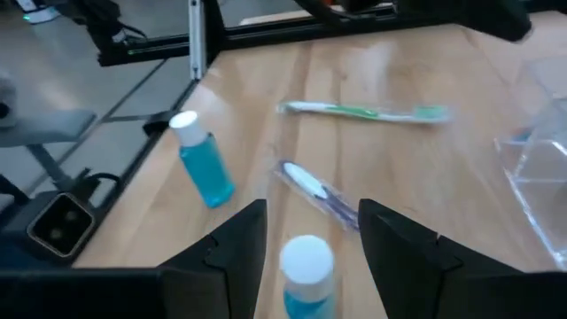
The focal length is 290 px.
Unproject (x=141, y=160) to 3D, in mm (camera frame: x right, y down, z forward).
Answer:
(-173, 1, 343)

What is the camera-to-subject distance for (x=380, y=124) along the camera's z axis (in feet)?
1.032

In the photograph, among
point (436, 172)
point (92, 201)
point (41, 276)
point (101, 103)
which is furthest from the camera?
point (101, 103)

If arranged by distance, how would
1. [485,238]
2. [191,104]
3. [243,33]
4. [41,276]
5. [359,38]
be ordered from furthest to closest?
[243,33] → [359,38] → [191,104] → [485,238] → [41,276]

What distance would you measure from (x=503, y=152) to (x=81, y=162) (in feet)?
6.960

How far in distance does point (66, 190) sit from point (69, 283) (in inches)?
10.96

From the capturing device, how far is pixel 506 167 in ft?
0.798

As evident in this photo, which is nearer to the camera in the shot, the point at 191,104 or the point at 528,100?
the point at 528,100

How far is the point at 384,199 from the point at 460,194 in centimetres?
6.0

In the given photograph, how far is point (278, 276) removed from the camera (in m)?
0.210

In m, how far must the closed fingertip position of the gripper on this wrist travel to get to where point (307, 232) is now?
0.129

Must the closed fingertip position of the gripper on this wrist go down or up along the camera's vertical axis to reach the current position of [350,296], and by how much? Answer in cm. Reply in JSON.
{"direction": "down", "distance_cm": 7.3}

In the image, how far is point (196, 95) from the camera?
0.443m

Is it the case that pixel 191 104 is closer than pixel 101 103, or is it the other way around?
pixel 191 104

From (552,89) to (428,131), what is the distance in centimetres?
15.1

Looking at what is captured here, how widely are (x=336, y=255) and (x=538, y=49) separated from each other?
39.4 centimetres

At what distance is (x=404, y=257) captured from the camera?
73 mm

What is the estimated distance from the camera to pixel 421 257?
0.065m

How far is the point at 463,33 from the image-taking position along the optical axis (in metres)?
0.436

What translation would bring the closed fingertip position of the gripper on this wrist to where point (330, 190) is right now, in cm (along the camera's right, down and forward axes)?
(2.9, 0.8, 14.0)

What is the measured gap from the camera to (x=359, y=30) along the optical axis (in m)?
0.498

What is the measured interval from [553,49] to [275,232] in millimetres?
424

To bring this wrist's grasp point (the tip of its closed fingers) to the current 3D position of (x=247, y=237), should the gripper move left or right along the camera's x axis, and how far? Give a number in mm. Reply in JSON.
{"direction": "left", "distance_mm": 20}

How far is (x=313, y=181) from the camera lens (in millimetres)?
259

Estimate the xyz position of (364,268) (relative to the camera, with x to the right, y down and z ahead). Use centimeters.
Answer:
(5.7, 7.7, 20.2)

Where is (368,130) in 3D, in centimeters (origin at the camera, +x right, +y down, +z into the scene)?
(9.1, -3.2, 31.1)

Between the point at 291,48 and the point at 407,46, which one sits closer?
the point at 407,46
